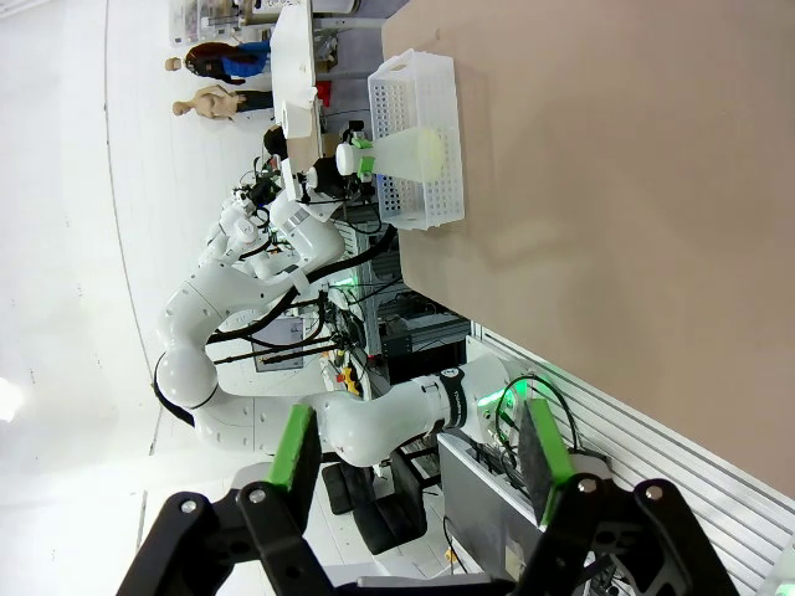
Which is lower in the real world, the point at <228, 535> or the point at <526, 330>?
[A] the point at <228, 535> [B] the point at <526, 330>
[B]
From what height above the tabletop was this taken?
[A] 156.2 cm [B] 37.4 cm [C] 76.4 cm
[B]
